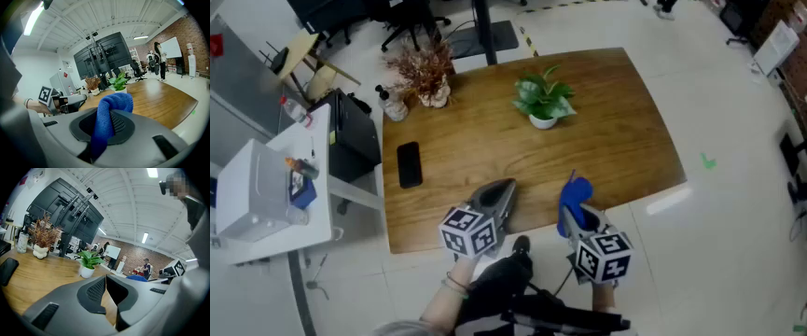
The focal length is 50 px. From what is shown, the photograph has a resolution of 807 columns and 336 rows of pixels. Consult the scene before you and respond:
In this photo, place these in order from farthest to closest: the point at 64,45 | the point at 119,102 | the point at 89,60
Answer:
1. the point at 64,45
2. the point at 89,60
3. the point at 119,102

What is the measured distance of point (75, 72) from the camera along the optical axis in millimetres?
2281

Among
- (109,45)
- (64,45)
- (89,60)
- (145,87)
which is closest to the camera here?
(145,87)

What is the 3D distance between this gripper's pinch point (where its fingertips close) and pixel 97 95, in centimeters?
52.6

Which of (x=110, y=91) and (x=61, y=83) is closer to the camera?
(x=110, y=91)

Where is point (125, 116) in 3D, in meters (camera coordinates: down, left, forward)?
(0.052, -0.034, 0.067)

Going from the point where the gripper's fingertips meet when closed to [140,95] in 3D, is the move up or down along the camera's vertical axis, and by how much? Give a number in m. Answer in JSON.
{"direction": "down", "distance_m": 0.035}

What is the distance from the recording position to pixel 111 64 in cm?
84.9

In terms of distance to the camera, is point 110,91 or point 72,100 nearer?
point 72,100

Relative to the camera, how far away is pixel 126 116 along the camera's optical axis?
0.068 m

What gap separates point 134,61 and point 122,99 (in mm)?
2354

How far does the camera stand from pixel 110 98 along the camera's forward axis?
103mm

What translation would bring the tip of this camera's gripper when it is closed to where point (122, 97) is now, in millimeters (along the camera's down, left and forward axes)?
(-22, -47, 2)

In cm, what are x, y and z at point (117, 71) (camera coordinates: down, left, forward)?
(-55.6, -58.0, 214.5)

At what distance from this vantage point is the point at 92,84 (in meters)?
0.592

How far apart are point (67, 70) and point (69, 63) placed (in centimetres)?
46.1

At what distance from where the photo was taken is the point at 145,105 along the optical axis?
22.6cm

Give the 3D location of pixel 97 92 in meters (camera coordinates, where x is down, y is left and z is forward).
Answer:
(0.103, 0.092, 0.635)

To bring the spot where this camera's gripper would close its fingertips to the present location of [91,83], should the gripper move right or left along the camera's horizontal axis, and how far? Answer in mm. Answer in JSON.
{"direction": "left", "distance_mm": 154}

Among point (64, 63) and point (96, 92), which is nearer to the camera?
point (96, 92)

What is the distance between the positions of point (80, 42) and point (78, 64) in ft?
5.473

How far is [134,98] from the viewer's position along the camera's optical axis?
329mm

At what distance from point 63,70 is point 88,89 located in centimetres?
186.5

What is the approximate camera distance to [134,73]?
6.677 ft

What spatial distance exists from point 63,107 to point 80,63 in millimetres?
1097

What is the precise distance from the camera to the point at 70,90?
35.64 inches

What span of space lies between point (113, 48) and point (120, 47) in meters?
0.150
